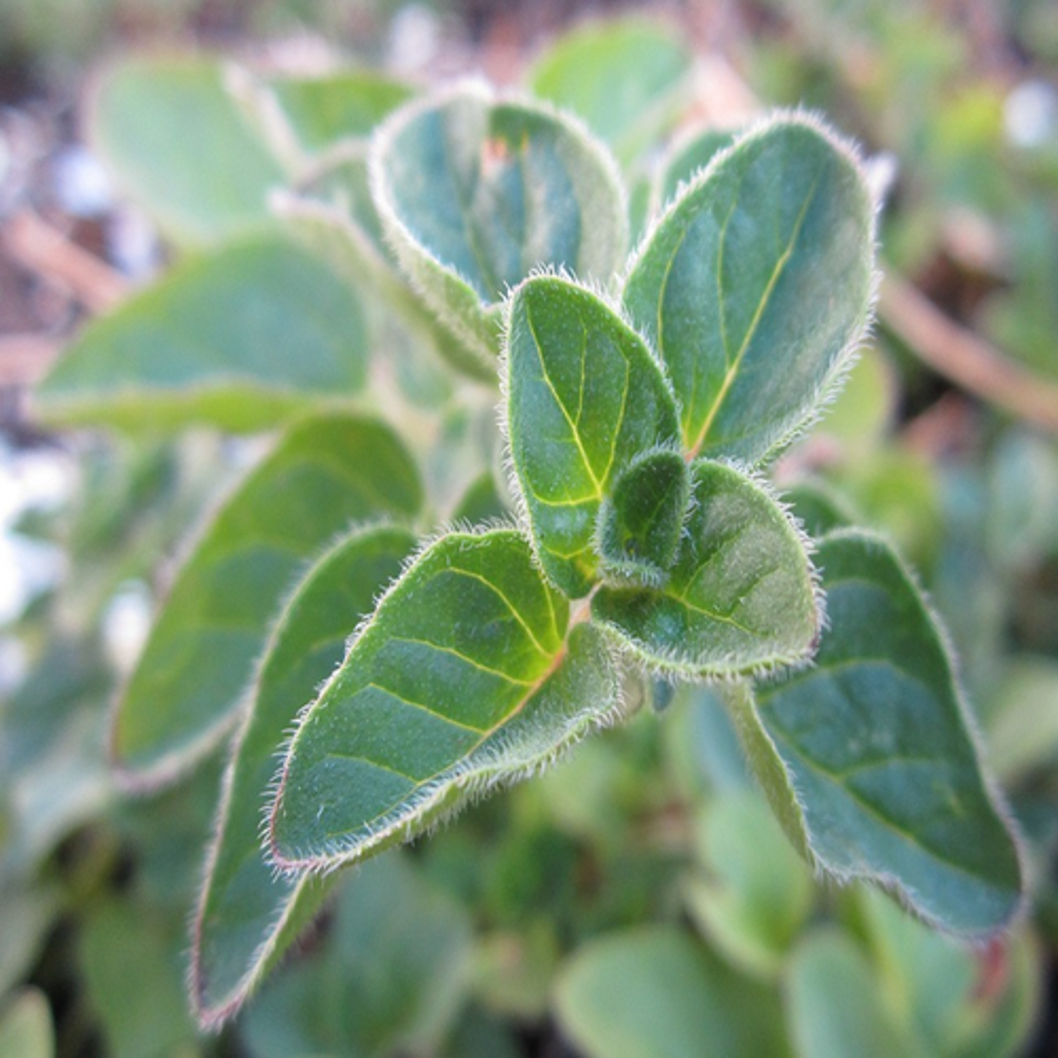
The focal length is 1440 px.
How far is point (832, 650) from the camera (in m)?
0.07
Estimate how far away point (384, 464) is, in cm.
7.9
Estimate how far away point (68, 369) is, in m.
0.09
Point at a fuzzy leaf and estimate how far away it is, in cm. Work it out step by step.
Position in the image: (282, 688)
Edge pixels: (206, 1023), (354, 532)
Apparent size = √((354 − 206)² + (1023 − 532)²) = 513 px
Actual size ≈ 2.2 cm
Distance = focal length × actual size / apparent size = 1440 × 2.2 / 513 = 6.2 cm
